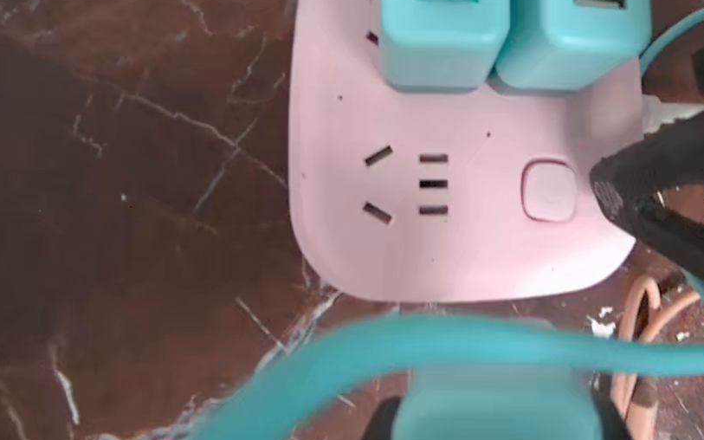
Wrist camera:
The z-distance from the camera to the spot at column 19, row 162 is 18.7cm.
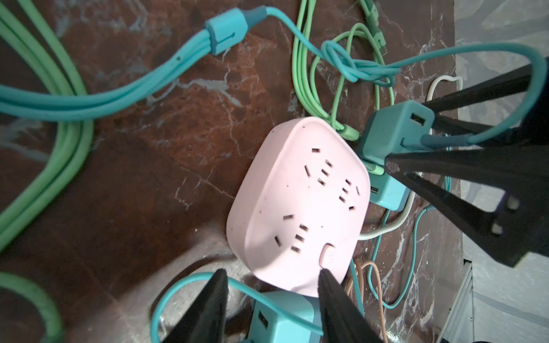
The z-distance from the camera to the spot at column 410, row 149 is 13.7cm.
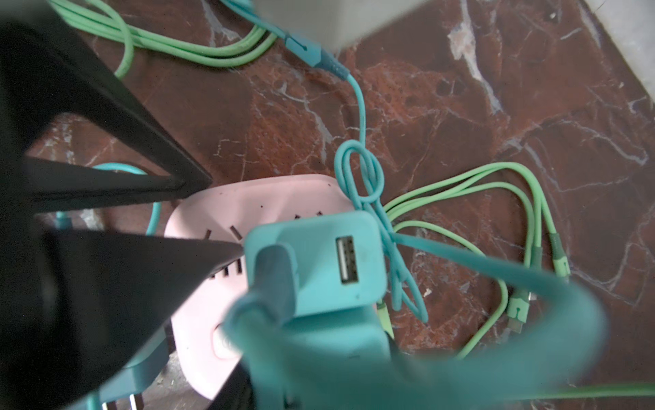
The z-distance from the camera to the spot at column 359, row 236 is 6.7cm.
